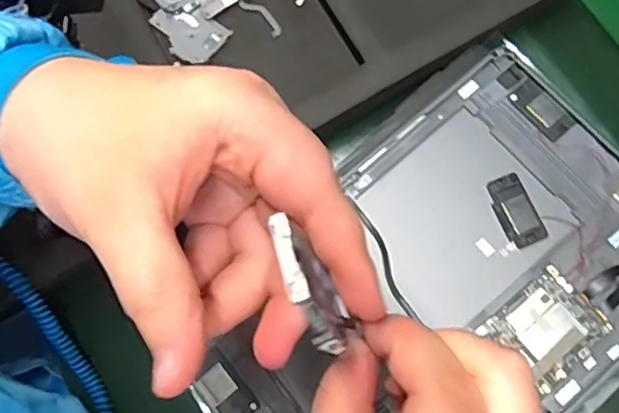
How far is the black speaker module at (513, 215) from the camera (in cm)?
32.7
